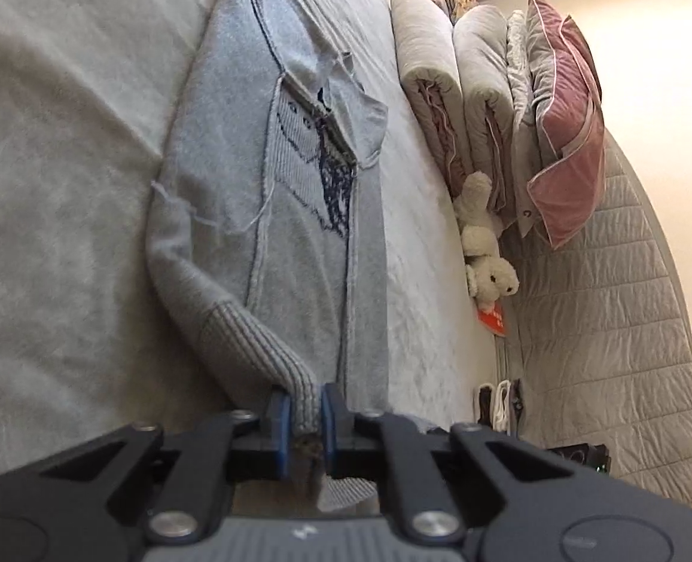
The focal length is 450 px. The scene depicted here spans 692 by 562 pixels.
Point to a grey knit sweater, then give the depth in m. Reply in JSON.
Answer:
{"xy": [284, 202], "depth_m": 0.311}

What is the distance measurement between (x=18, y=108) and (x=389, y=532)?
18.4 centimetres

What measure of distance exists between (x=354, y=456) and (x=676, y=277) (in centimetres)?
150.5

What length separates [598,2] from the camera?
1.867 meters

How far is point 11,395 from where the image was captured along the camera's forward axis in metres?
0.114

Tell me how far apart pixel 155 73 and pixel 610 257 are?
4.619 ft

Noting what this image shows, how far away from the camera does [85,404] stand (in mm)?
143

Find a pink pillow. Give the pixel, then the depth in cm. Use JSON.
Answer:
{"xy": [566, 124], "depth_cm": 86.5}

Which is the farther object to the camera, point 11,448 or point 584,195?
point 584,195

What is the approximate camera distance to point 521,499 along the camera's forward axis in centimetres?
6.5

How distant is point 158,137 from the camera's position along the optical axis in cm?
20.9

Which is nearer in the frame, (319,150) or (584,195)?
(319,150)

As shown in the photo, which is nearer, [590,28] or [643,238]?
[643,238]

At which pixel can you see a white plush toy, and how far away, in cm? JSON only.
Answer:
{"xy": [485, 256], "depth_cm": 106.9}

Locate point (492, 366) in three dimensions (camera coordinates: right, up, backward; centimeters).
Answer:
(37.1, -21.2, -107.4)

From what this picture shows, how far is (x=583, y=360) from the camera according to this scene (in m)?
1.131

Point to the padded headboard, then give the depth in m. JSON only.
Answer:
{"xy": [625, 345], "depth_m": 1.116}

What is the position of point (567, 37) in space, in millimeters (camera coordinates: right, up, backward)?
(631, 670, -1003)

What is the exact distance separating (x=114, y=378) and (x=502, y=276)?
3.283 feet

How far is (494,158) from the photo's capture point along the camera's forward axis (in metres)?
1.075

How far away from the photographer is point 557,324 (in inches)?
47.26
